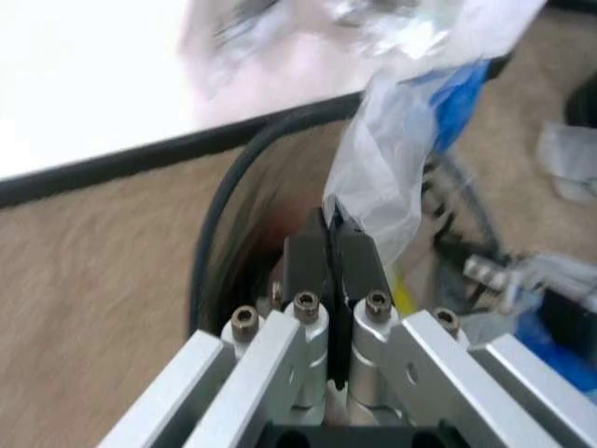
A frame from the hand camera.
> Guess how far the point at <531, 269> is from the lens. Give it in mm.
201 millimeters.
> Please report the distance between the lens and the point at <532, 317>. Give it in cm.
About 19.4 centimeters from the camera.
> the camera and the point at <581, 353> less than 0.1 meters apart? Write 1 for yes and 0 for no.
0
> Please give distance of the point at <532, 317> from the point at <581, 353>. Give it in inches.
Just about 1.1 inches.
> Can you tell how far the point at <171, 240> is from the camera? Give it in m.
Roughly 0.513 meters from the viewpoint.
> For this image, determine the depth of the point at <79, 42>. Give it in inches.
The point at <79, 42> sits about 13.6 inches away.
